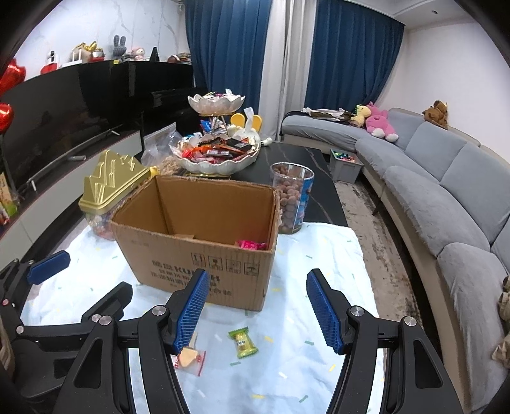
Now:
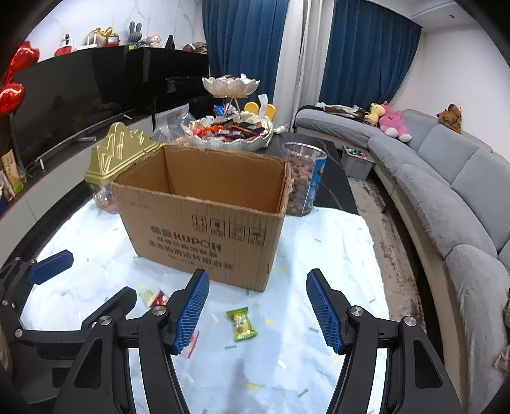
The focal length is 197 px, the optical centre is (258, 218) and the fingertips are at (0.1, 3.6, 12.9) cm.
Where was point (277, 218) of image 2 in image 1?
[268, 254]
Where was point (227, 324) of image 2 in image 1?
[230, 343]
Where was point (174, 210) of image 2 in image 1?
[173, 249]
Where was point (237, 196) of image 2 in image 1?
[230, 221]
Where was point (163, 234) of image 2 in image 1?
[164, 267]
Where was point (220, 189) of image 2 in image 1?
[213, 216]
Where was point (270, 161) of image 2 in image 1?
[259, 189]
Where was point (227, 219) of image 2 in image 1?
[224, 256]
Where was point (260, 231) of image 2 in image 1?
[254, 265]
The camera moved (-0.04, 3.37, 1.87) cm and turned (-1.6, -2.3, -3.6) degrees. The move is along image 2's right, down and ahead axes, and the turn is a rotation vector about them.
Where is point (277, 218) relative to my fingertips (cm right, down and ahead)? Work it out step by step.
Match in image 1: (268, 254)
Lens distortion: small
Corrected for the turn = (268, 254) rotated by (1.6, 2.3, 3.6) degrees = (274, 249)
Parallax in y = 249 - 218 = 31 px
Pixels from centre = 249 - 218 = 31 px
Depth = (focal length · move down - pixels from centre · move ahead) / parallax = (197 · 3.37 - 31 · 1.87) / 31 = (663.89 - 57.97) / 31 = 605.92 / 31 = 19.5 cm
Right of the camera = (x - centre x) · depth / focal length = (277 - 258) · 19.5 / 197 = 1.9 cm
Down from the camera = (y - centre y) · depth / focal length = (218 - 218) · 19.5 / 197 = 0.0 cm
From the fingertips = (right, down, depth) - fingertips = (1.9, 0.0, 19.5) - (0.1, 3.6, 12.9) = (1.8, -3.6, 6.6) cm
Between the fingers? no
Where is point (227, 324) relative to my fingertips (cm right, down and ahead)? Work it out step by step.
Match in image 1: (230, 343)
Lens distortion: too large to triangulate
Estimated depth ≈ 23.9 cm
Right of the camera ≈ -4.2 cm
Down from the camera ≈ 14.3 cm
From the fingertips = (right, down, depth) - fingertips = (-4.2, 14.3, 23.9) - (0.1, 3.6, 12.9) = (-4.3, 10.7, 11.0) cm
Between the fingers? no
